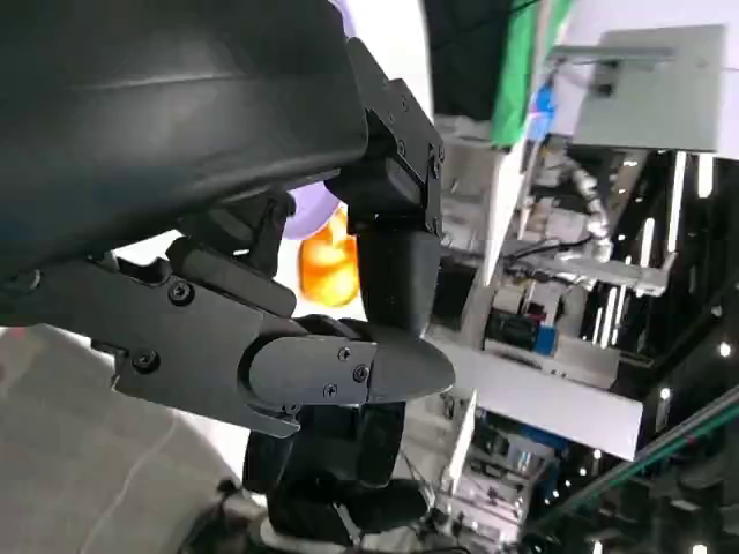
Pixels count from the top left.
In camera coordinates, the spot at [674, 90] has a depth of 4.4 feet.
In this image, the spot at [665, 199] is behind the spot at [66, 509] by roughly 11.0 feet.
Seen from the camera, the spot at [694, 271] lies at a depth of 14.4 feet.
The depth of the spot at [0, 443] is 3.1 feet.
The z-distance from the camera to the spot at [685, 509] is 12.5 feet.
